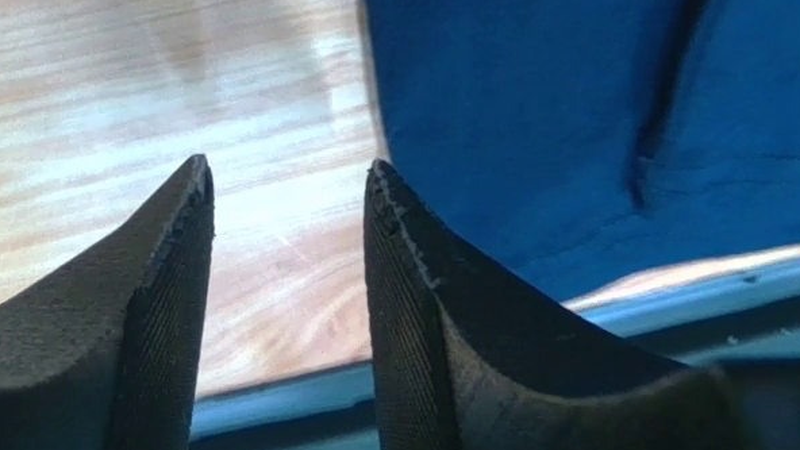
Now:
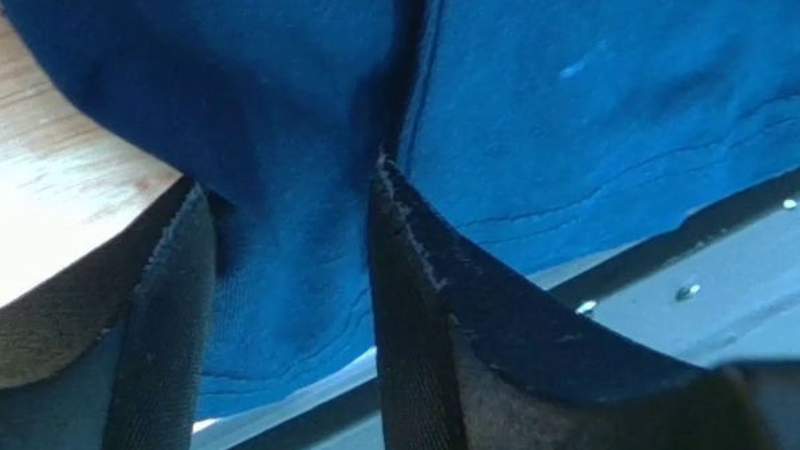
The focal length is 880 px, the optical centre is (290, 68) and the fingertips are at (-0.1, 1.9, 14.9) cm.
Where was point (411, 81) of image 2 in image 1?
out of view
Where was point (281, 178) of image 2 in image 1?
[558, 87]
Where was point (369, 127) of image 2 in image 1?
[662, 37]
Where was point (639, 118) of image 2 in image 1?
out of view
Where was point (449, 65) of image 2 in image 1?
out of view
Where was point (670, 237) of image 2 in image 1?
out of view
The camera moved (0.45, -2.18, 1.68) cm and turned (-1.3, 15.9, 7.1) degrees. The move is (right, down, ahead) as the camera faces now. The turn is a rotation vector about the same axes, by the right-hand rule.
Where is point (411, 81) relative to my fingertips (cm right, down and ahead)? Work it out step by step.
Same point in image 1: out of view, so can't triangulate
Depth by eye ≈ 15.0 cm
Right of the camera = (x - centre x) * depth / focal length = (411 - 290) * 15.0 / 880 = 2.1 cm
Down from the camera = (y - centre y) * depth / focal length = (81 - 68) * 15.0 / 880 = 0.2 cm
From the fingertips = (right, down, depth) - fingertips = (2.1, 0.2, 15.0) - (-0.1, 1.9, 14.9) = (2.2, -1.7, 0.1) cm
Between the fingers? maybe
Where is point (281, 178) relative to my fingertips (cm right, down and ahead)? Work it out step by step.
Same point in image 1: (558, 87)
Lens distortion: small
With the camera's turn undone = (558, 87) rotated by (1.3, -15.9, -7.1) degrees = (306, 50)
Parallax in y = 50 - 178 = -128 px
Pixels from centre = 50 - 68 = -18 px
Depth = (focal length * move down - pixels from centre * move ahead) / parallax = (880 * (-2.18) - (-18) * 1.68) / (-128) = (-1918.4 - (-30.24)) / (-128) = -1888.16 / (-128) = 14.8 cm
Right of the camera = (x - centre x) * depth / focal length = (281 - 290) * 14.8 / 880 = -0.2 cm
Down from the camera = (y - centre y) * depth / focal length = (178 - 68) * 14.8 / 880 = 1.9 cm
From the fingertips = (right, down, depth) - fingertips = (-0.2, 1.9, 14.8) - (-0.1, 1.9, 14.9) = (-0.1, 0.0, -0.1) cm
Between the fingers? yes
